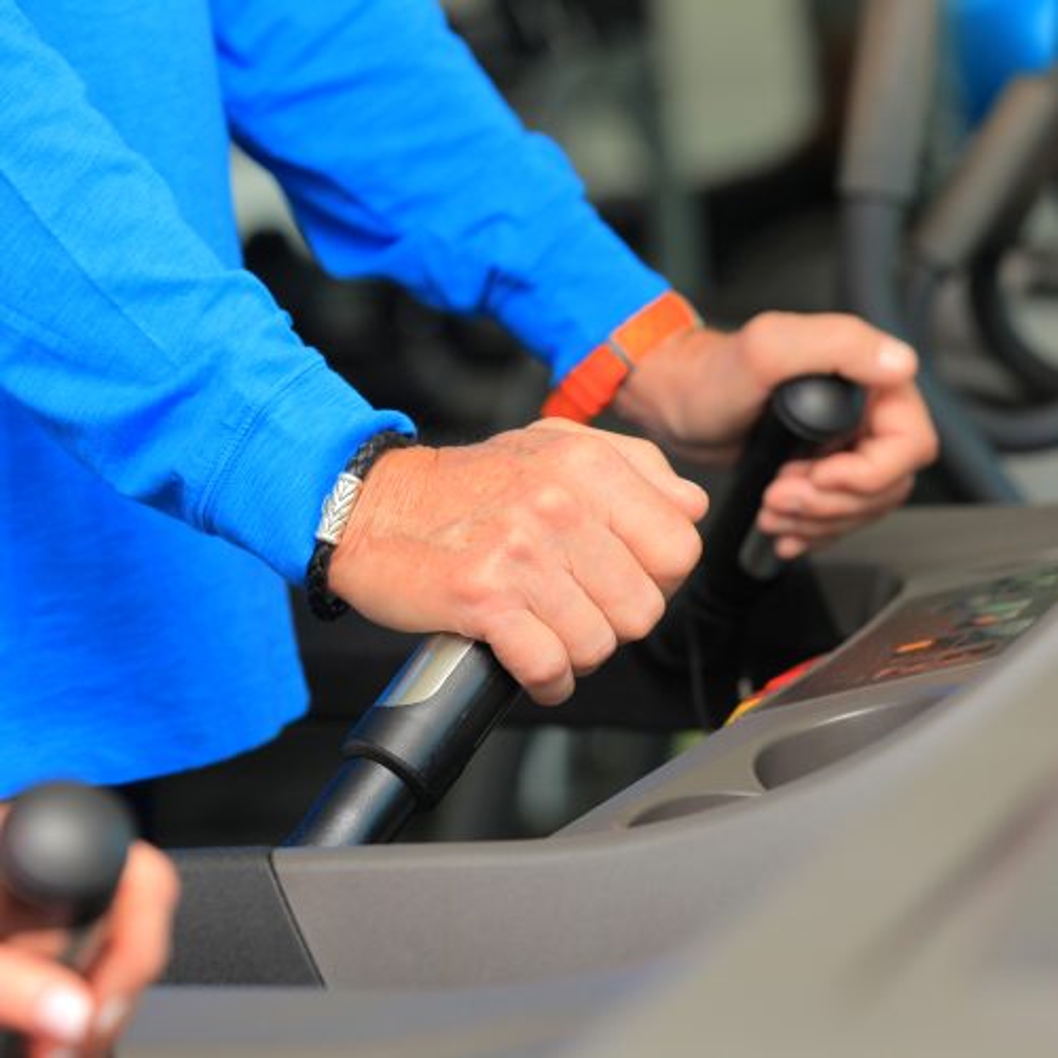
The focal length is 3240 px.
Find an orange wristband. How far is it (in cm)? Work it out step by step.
Pixel: (618, 358)
Edges: (546, 415), (684, 299)
Span in pixels = √((684 - 546)² + (415 - 299)²) = 180 px
Real span ≈ 8.7 cm
Depth = focal length · real span / span in pixels = 3240 · 8.7 / 180 = 156.6 cm
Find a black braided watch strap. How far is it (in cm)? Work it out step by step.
Pixel: (324, 546)
Edges: (314, 612), (384, 430)
Span in pixels = √((384 - 314)² + (612 - 430)²) = 195 px
Real span ≈ 7.3 cm
Depth = focal length · real span / span in pixels = 3240 · 7.3 / 195 = 121.3 cm
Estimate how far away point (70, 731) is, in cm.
136.1
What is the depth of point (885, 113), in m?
2.084
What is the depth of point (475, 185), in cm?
156.0
